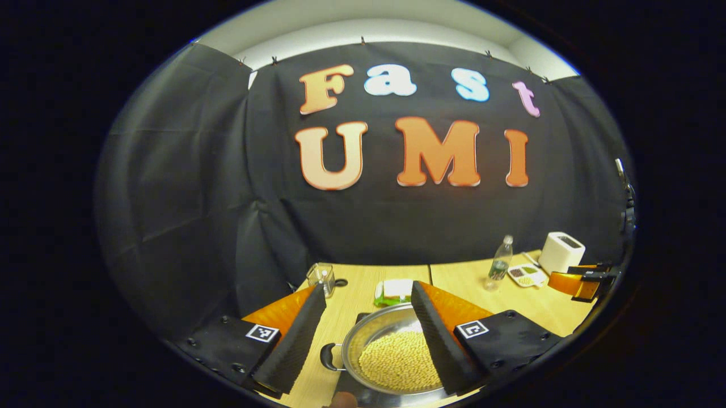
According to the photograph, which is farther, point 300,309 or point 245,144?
point 245,144

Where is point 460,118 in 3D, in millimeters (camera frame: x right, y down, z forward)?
(371, -377, 537)

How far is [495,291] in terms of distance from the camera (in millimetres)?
446

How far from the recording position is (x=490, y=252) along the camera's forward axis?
0.60m

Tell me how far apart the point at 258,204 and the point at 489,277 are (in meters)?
0.99

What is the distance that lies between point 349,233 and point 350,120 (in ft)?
1.67

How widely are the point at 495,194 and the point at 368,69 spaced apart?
2.459 feet

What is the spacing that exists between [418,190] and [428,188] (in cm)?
3.9

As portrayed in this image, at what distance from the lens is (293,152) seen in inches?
26.14

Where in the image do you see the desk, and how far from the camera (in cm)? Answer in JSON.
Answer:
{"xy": [465, 280], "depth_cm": 57.7}

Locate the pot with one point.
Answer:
[392, 356]

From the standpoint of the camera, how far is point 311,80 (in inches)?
22.20

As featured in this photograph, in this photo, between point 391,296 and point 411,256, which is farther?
point 411,256

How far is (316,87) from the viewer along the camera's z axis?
1.878 ft

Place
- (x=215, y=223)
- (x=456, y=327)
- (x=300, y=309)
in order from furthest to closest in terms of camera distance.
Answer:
1. (x=215, y=223)
2. (x=300, y=309)
3. (x=456, y=327)

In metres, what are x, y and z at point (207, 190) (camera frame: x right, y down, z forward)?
(-0.599, -0.067, 0.506)

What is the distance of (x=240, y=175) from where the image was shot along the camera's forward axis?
662 millimetres

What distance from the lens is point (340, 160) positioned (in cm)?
65.3

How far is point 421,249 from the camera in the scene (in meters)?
0.70
